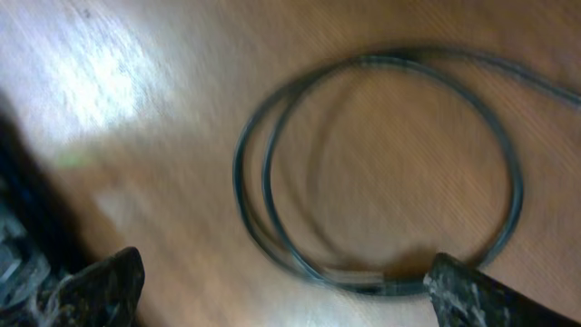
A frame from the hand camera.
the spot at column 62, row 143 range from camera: 241 millimetres
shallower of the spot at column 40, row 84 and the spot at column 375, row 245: The spot at column 375, row 245
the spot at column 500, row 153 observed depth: 164 millimetres
